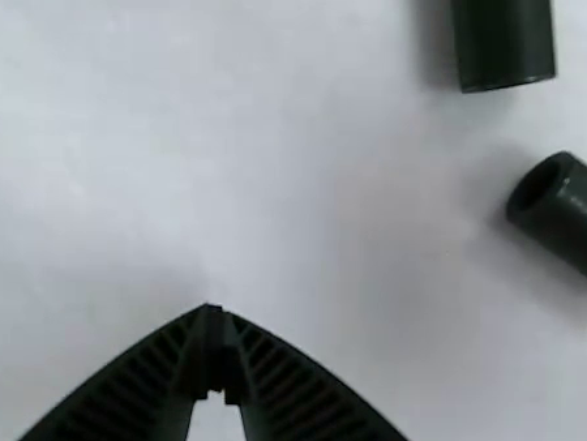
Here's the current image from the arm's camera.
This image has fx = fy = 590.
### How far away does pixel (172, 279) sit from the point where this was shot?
about 136 millimeters

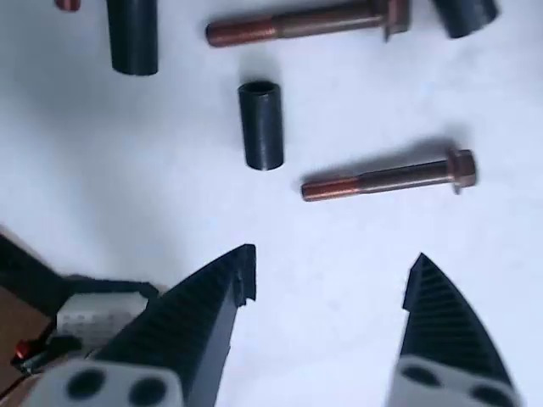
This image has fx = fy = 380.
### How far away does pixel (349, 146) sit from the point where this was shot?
about 169 millimeters

